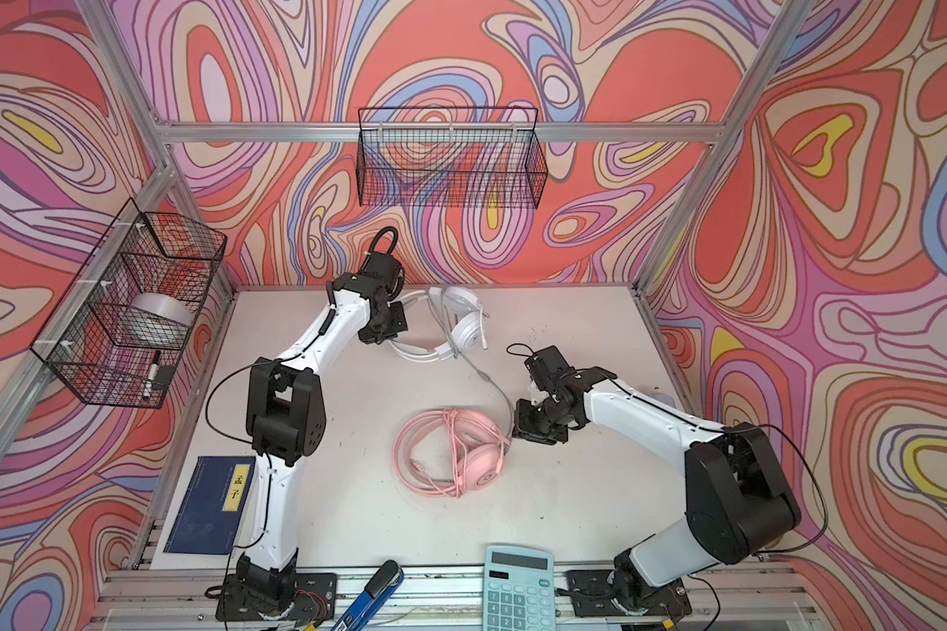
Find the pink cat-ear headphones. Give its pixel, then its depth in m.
(479, 448), 0.828 m
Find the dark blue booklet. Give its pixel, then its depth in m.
(208, 512), 0.830 m
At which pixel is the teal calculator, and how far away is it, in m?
(519, 582), 0.742 m
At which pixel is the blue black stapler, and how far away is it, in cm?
(391, 575), 72.2 cm
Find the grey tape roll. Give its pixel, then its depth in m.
(165, 321), 0.713 m
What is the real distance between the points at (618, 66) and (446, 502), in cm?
92.7
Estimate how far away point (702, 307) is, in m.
1.028
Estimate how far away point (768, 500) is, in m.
0.461
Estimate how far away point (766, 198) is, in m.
0.843
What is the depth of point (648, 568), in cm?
62.6
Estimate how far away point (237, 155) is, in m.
0.977
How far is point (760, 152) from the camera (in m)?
0.859
